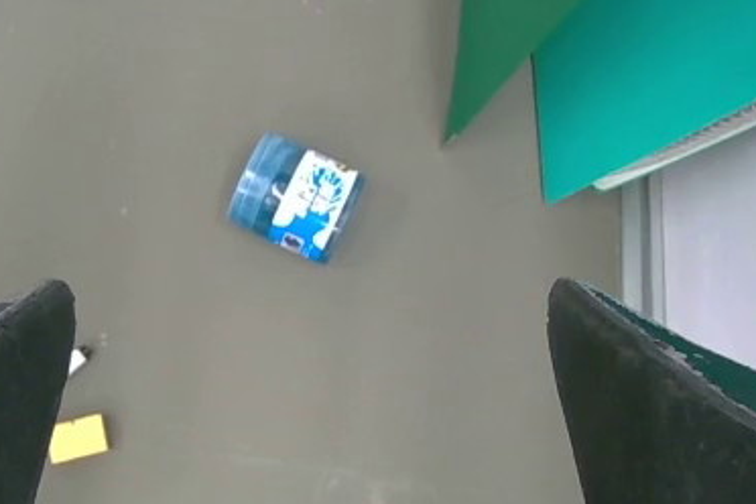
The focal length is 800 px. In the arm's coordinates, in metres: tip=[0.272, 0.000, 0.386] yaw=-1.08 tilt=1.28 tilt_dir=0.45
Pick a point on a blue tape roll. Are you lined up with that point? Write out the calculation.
Blue tape roll: at (297, 198)
Spot straight below the gripper: (231, 454)
Gap right in the picture ≈ 0.031 m
Gap up in the picture ≈ 0.145 m
Picture right, in the arm's axes = (cos(yaw), sin(yaw)) = (cos(-1.08), sin(-1.08)) = (0.471, -0.882)
Picture up, in the arm's axes = (-sin(yaw), cos(yaw)) = (0.882, 0.471)
Move = gap right × picture right + gap up × picture up = 0.031 × (0.471, -0.882) + 0.145 × (0.882, 0.471) = (0.142, 0.041) m
New position = tip + move = (0.272, 0.000) + (0.142, 0.041) = (0.414, 0.041) m
Distance to move = √(0.142² + 0.041²) = 0.148 m
Lined up (within 0.02 m)? 0.148 ≥ 0.02, so no
